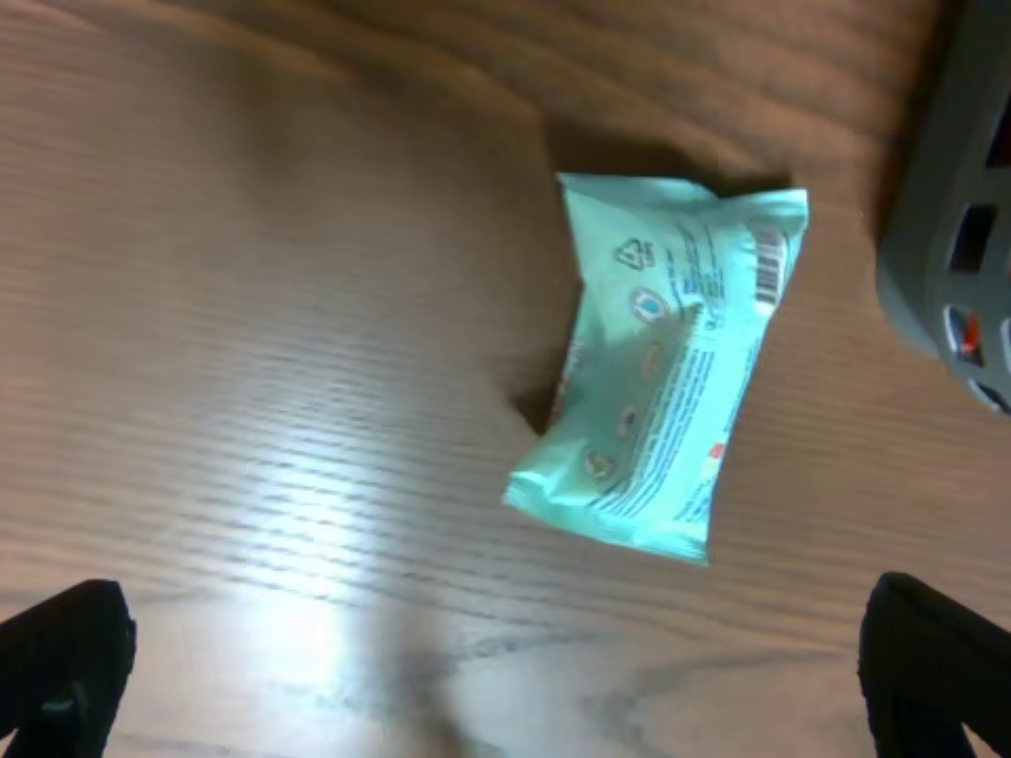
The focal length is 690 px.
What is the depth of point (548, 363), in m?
0.239
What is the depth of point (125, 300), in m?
0.218
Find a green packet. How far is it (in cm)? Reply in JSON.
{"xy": [689, 253], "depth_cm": 19.5}
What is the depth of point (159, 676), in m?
0.251
